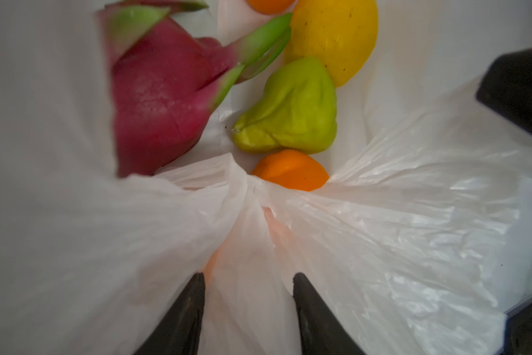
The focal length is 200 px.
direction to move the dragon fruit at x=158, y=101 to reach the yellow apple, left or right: right
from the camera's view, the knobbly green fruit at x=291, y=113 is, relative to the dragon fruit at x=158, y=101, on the right.
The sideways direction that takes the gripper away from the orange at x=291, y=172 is left.
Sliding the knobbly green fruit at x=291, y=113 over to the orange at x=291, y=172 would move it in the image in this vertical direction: down.
